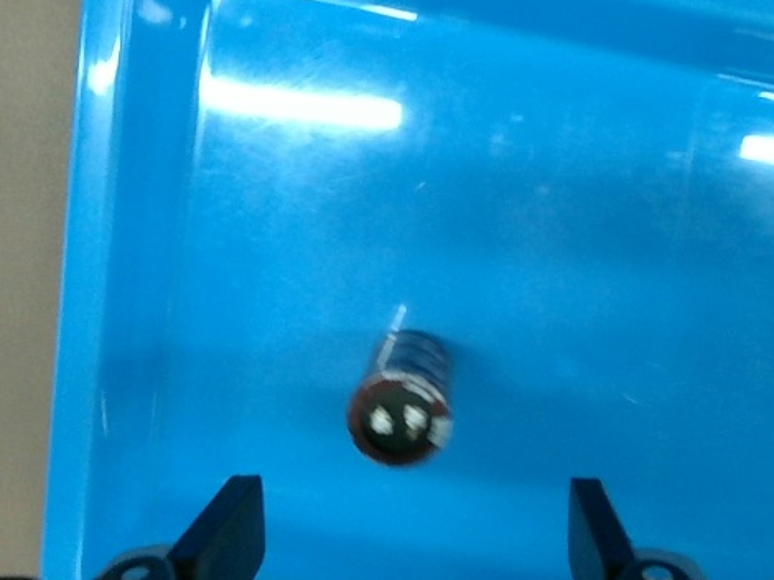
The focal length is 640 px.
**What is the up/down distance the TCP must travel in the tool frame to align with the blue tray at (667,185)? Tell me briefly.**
4 inches up in the wrist view.

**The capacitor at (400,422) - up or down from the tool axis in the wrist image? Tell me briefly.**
Up from the camera's view.

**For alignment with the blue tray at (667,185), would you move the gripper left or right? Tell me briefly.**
Easy: right.

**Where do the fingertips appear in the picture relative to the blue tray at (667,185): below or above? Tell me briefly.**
In the picture, the fingertips are below the blue tray at (667,185).

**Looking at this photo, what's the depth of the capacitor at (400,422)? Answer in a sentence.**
I'd say 7 inches.

